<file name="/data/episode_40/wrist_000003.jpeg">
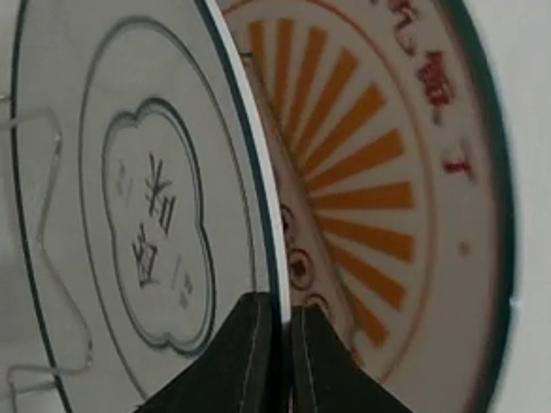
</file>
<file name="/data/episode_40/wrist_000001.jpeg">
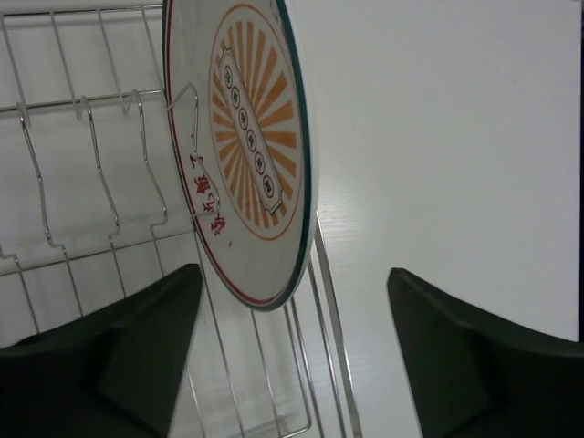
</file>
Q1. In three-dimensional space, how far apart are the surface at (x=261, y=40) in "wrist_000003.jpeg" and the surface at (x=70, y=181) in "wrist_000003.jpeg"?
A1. 3.1 inches

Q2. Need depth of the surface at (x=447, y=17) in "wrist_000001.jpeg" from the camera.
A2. 14.7 inches

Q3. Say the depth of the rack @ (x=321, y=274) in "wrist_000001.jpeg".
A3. 13.3 inches

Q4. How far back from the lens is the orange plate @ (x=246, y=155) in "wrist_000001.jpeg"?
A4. 6.4 inches

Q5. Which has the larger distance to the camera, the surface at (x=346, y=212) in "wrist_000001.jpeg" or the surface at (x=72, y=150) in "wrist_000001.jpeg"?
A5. the surface at (x=346, y=212) in "wrist_000001.jpeg"

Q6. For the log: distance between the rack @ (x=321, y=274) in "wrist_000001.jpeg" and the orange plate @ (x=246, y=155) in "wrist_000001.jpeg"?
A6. 7.8 inches

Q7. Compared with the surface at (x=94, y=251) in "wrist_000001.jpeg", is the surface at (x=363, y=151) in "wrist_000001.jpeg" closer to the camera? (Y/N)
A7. N

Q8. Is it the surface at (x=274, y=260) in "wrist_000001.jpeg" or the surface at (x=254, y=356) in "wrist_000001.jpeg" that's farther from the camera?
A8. the surface at (x=254, y=356) in "wrist_000001.jpeg"

